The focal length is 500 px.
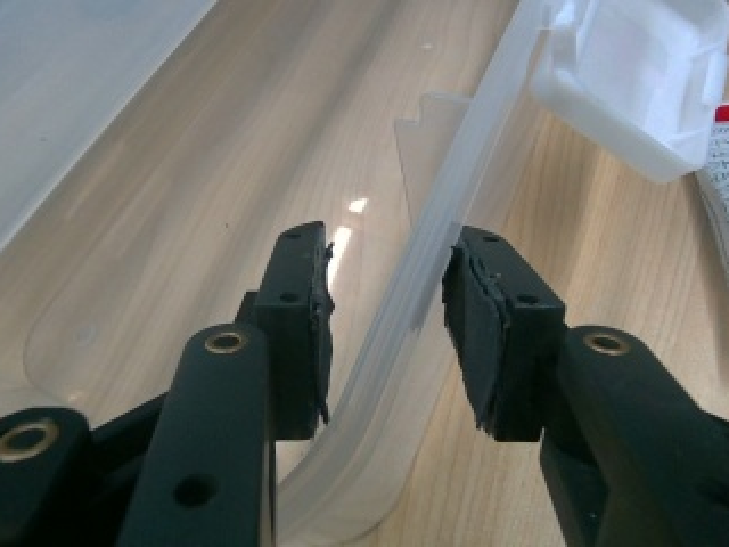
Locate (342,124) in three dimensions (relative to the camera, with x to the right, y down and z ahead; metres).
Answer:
(-0.011, -0.074, 0.245)

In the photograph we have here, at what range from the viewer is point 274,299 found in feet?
0.27

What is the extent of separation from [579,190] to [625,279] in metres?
0.04

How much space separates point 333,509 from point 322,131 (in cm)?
17.0

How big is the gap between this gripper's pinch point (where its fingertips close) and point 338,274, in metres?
0.09

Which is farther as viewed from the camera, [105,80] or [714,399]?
[105,80]

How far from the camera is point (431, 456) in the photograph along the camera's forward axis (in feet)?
0.53

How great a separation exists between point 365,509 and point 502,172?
14.4 centimetres

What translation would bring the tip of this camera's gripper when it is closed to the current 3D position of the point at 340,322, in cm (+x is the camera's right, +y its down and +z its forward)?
(-1.7, 1.7, 7.9)

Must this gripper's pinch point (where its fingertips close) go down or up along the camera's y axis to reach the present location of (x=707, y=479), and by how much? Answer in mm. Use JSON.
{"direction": "down", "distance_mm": 19}

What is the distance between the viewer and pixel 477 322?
0.09 m

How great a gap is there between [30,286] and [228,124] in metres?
0.12

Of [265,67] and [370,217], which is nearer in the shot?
[370,217]

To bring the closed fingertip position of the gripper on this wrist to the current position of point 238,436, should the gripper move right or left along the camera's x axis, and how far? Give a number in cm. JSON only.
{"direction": "left", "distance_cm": 2.2}

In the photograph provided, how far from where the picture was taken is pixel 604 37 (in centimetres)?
13.4

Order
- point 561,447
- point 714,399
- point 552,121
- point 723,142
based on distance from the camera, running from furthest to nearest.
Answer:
point 552,121 → point 723,142 → point 714,399 → point 561,447

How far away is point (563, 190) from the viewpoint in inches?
8.04

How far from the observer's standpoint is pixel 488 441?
161mm

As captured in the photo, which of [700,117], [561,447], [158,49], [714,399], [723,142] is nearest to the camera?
[561,447]

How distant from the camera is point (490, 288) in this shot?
0.09 meters

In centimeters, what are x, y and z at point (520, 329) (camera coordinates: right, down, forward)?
(2.4, 0.9, 7.8)

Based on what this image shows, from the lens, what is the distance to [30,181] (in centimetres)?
25.6

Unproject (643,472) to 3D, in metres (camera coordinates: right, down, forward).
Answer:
(0.030, 0.021, 0.053)

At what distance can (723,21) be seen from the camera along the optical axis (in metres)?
0.15

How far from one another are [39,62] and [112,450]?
333mm

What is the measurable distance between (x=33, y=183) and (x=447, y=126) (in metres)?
0.22

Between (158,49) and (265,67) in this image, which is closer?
(265,67)
